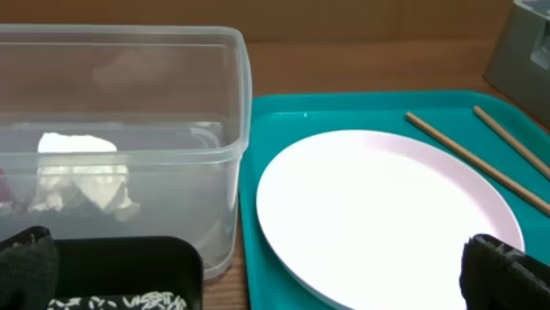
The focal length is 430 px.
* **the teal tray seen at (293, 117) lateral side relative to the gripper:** right
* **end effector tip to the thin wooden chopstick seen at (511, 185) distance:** 33.7 cm
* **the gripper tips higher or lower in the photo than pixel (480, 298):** higher
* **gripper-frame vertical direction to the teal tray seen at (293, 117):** down
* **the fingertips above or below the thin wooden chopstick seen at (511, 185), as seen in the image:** below
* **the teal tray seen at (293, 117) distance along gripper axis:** 32.0 cm
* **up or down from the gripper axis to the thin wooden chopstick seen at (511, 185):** down
